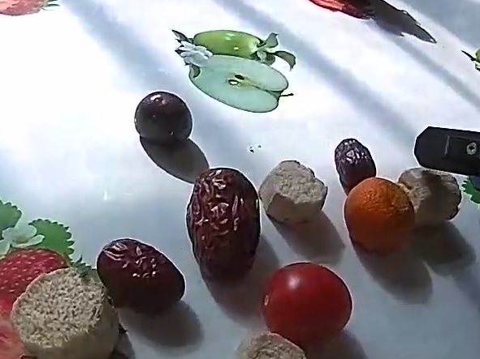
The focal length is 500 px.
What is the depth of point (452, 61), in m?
0.35
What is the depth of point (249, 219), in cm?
18.3
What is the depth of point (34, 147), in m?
0.22
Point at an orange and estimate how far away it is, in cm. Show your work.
Position in the image: (377, 210)
Endpoints: (365, 249), (391, 181)
Apparent size = √((391 - 365)² + (249 - 181)²) = 73 px
Actual size ≈ 3.1 cm
Distance from the camera = focal length × actual size / apparent size = 500 × 3.1 / 73 = 21.2 cm
